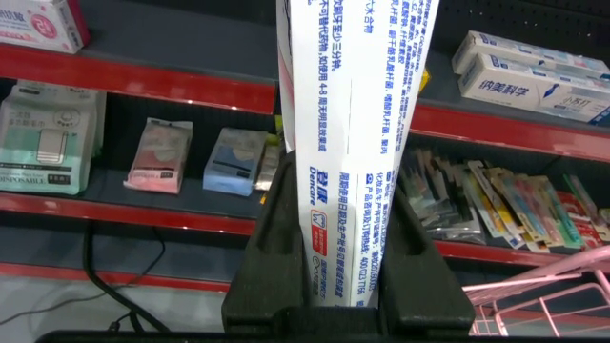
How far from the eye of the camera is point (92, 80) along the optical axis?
1.365ft

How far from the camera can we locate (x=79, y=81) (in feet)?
1.370

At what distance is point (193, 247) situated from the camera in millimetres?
1078

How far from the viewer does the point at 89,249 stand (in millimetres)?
1021

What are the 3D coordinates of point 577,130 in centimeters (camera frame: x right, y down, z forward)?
(40.7, -6.6, 46.8)

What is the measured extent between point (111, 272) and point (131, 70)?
84.6 centimetres

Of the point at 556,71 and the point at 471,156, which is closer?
the point at 556,71

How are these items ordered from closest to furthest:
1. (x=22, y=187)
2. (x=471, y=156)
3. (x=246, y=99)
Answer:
(x=246, y=99) < (x=22, y=187) < (x=471, y=156)

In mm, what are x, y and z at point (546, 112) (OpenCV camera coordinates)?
(362, -91, 468)

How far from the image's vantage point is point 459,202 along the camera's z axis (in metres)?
0.814

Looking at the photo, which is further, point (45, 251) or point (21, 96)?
point (45, 251)

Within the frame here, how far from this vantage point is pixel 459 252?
79.2 centimetres

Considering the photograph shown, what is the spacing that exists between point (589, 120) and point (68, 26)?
2.371 ft

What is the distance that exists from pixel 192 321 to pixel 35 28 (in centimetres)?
94.1

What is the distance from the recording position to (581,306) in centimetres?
109.3

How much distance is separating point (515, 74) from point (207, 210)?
0.651 meters

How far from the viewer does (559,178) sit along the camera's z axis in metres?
0.950

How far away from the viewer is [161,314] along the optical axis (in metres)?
1.047

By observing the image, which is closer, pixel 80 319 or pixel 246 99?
pixel 246 99

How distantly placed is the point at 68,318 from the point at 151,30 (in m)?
1.030

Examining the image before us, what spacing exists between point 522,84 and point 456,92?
84 millimetres

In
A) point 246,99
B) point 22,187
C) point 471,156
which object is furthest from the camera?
point 471,156

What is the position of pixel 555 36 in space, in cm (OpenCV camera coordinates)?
(53.0, -28.9, 66.2)
